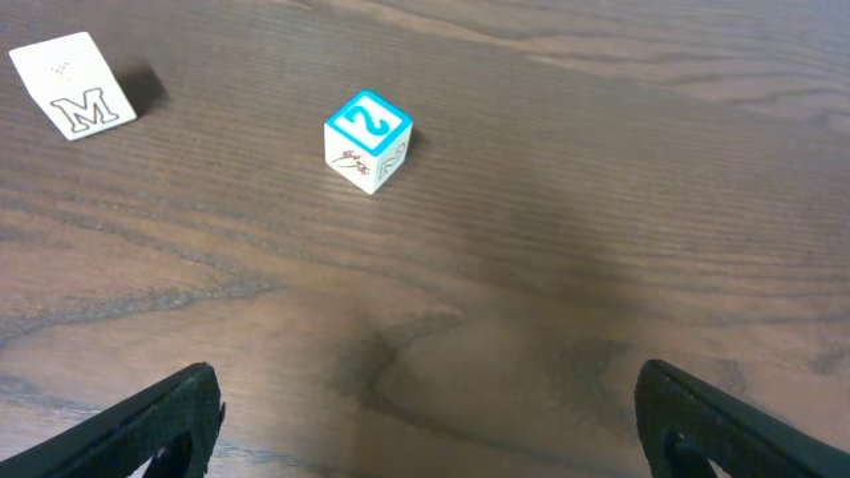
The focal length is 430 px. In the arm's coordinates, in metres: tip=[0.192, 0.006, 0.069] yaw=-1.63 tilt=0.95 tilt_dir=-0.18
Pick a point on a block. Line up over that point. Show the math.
Block: pixel (63, 68)
Spot straight below the gripper: (386, 430)
Error right in the picture ≈ -0.148 m
Error up in the picture ≈ 0.133 m
Picture right, in the arm's axes = (cos(yaw), sin(yaw)) = (cos(-1.63), sin(-1.63)) = (-0.059, -0.998)
Picture up, in the arm's axes = (-sin(yaw), cos(yaw)) = (0.998, -0.059)
Move = error right × picture right + error up × picture up = -0.148 × (-0.059, -0.998) + 0.133 × (0.998, -0.059) = (0.141, 0.140) m
Target = tip + move = (0.192, 0.006) + (0.141, 0.140) = (0.333, 0.146) m
Distance to move = √(0.141² + 0.140²) = 0.199 m
Lined up before moving (within 0.02 m)? 0.199 ≥ 0.02, so no
